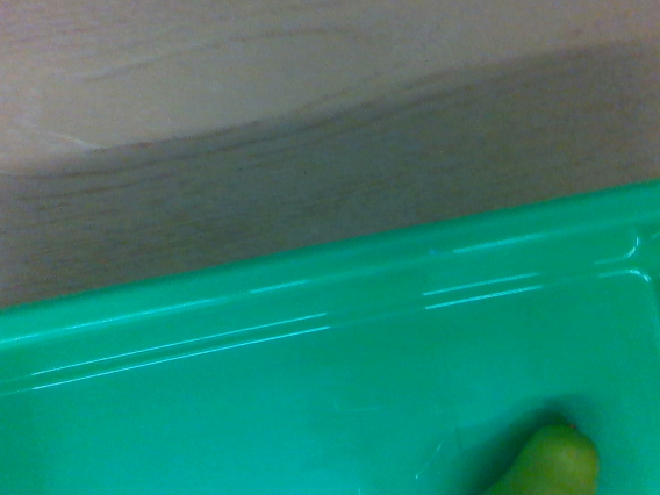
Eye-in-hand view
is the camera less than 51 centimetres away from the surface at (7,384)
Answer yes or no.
yes
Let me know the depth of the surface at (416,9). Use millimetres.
342 millimetres
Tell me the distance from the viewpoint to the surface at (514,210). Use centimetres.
21 centimetres
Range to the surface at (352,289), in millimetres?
334 millimetres
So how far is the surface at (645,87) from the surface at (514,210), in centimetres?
17 centimetres
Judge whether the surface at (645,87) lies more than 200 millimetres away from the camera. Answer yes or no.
yes
